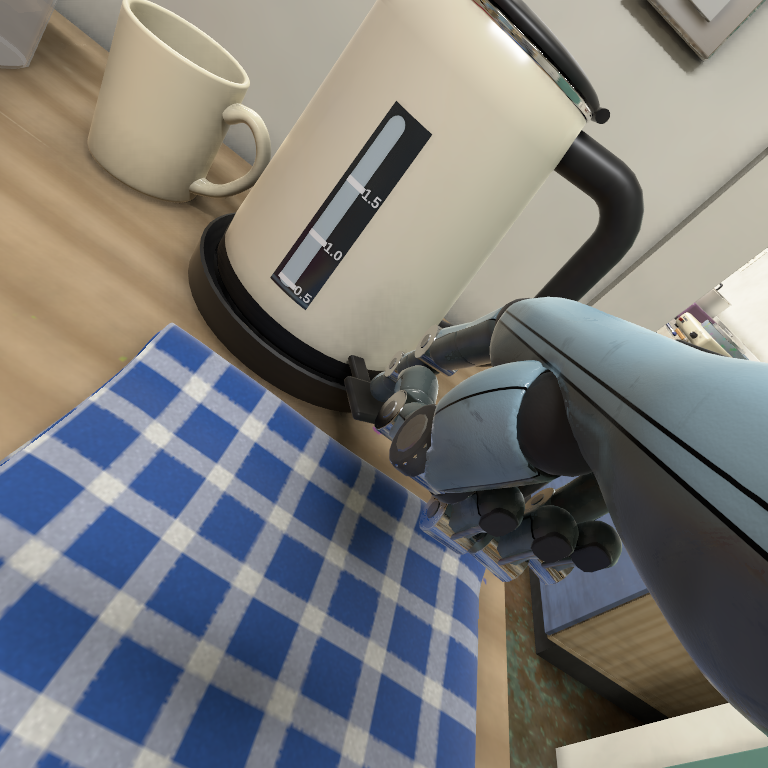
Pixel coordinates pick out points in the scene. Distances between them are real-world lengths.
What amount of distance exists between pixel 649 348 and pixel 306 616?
0.177 metres

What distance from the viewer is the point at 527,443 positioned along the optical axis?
105mm

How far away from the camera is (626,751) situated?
1.159 m

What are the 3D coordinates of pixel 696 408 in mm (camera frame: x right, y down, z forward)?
(44, 3, 66)

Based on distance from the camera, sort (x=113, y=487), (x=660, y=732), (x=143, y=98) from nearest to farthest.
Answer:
(x=113, y=487) → (x=143, y=98) → (x=660, y=732)

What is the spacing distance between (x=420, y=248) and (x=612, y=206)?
11.8cm

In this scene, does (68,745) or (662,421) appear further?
(68,745)

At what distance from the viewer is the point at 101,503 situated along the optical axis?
0.594 ft

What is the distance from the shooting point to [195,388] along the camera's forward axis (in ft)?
0.780

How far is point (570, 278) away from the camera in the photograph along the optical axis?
0.972ft

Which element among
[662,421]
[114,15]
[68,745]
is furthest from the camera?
[114,15]

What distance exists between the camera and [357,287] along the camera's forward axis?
0.846 feet

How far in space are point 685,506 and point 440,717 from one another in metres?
0.201

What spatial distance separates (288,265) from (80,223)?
0.130 meters

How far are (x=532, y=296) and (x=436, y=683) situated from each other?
39.2 centimetres

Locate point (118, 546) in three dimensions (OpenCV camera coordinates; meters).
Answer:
(-0.099, 0.061, 0.175)

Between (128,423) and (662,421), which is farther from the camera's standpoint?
(128,423)

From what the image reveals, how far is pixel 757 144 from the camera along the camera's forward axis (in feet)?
1.304

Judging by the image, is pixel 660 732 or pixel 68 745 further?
pixel 660 732

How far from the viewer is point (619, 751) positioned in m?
1.172

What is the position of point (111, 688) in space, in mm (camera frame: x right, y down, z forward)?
(-86, 96, 148)

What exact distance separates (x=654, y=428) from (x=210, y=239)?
11.92 inches

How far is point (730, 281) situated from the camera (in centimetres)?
264.4
